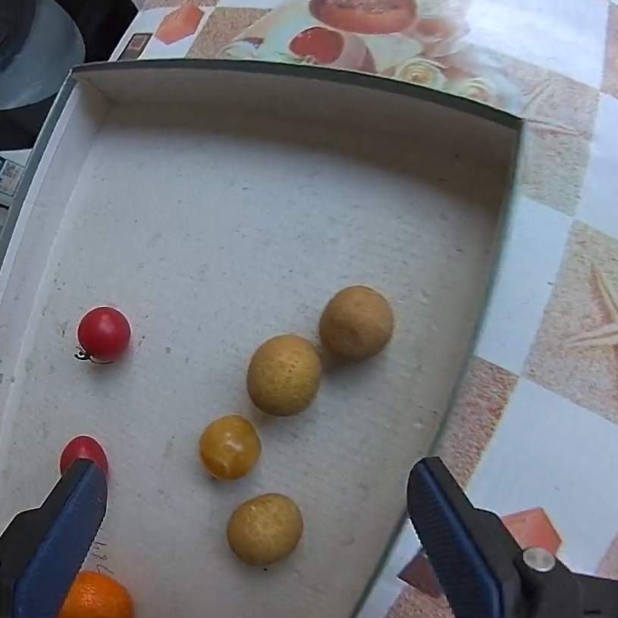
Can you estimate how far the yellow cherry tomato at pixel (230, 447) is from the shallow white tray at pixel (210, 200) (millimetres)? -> I get 104mm.
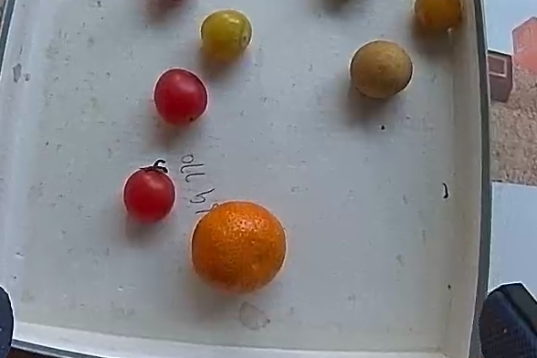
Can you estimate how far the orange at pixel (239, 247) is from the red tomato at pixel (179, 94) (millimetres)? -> I get 69mm.
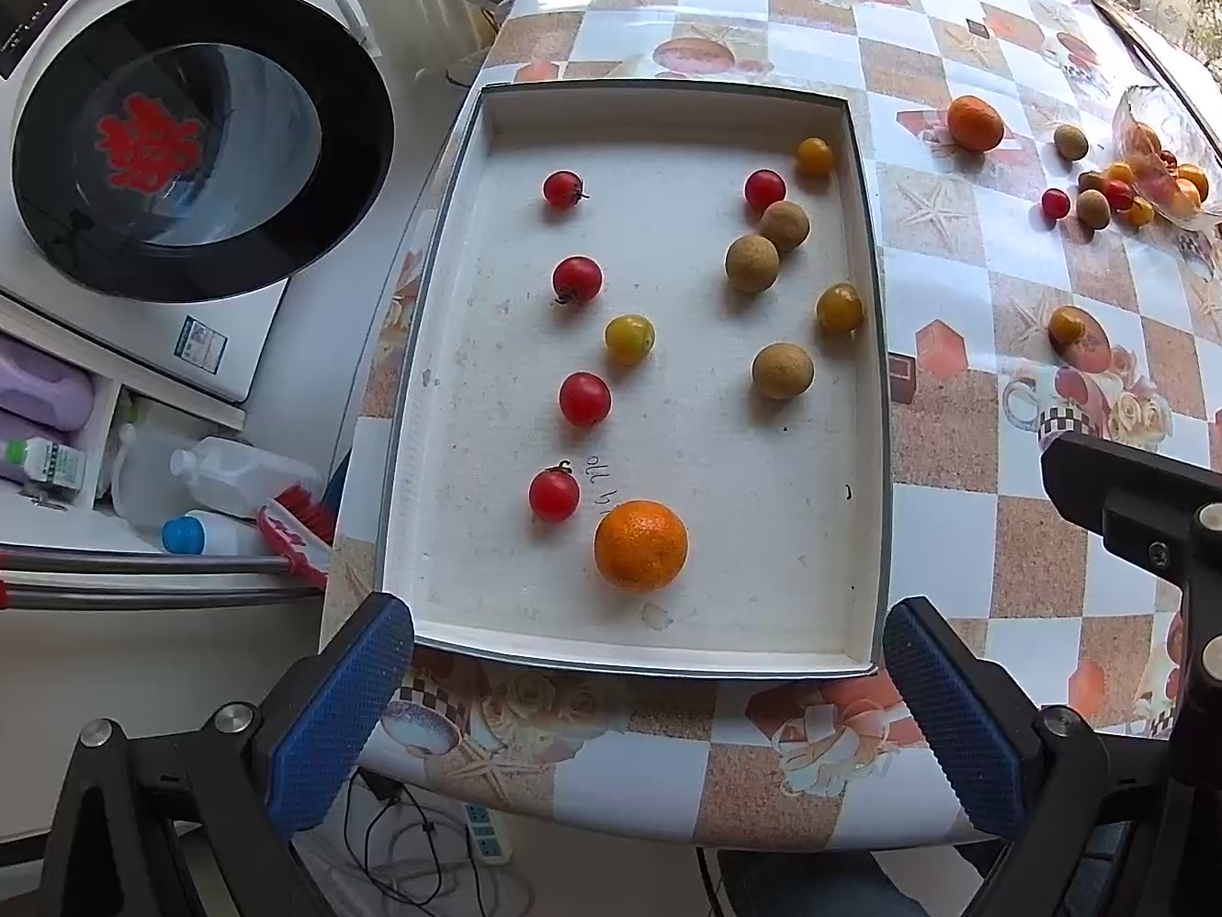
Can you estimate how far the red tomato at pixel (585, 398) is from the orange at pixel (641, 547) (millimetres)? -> I get 69mm.
